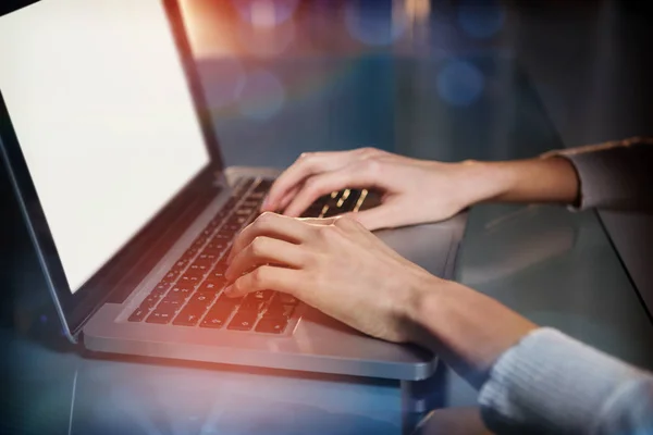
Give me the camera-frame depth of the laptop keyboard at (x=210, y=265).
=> 966 mm.
